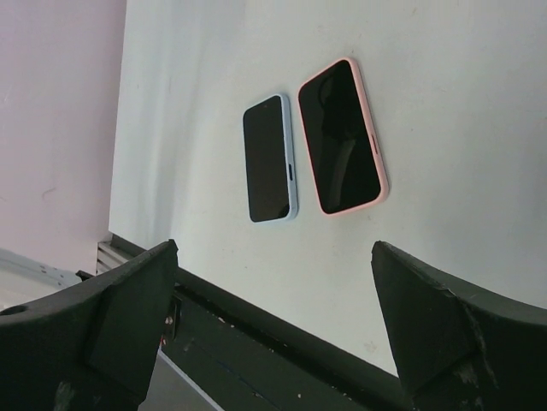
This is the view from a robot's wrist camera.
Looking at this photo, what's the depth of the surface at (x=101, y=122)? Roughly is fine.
Approx. 31 in
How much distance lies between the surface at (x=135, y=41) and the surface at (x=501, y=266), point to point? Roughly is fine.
Approx. 31 in
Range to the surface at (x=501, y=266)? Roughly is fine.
Approx. 9 in
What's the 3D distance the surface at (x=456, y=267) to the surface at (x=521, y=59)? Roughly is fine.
Approx. 6 in
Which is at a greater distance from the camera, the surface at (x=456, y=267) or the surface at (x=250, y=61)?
The surface at (x=250, y=61)
